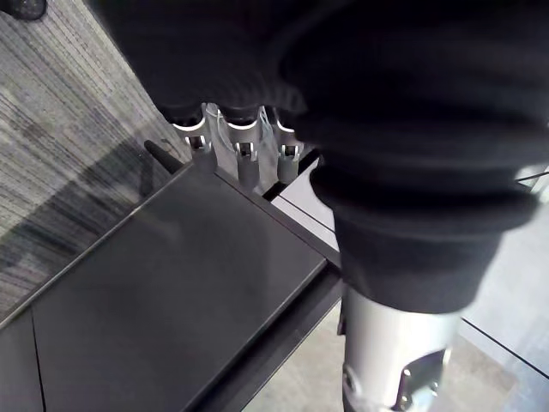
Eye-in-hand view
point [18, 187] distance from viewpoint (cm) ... 54.7
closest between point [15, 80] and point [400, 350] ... point [400, 350]
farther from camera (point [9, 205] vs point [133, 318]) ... point [9, 205]
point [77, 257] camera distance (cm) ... 44.9
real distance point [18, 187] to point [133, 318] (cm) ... 47.0
